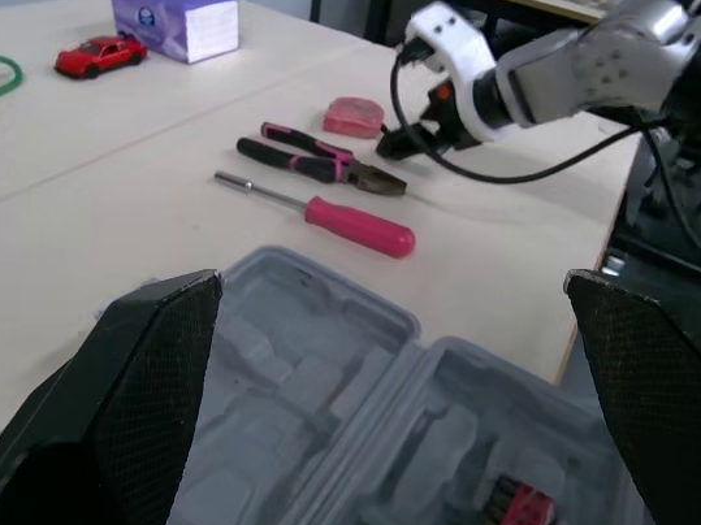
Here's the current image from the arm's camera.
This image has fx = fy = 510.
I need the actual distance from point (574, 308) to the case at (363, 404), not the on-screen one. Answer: ~17.5 centimetres
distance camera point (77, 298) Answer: ~30.7 centimetres
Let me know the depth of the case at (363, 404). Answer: ~26.1 centimetres
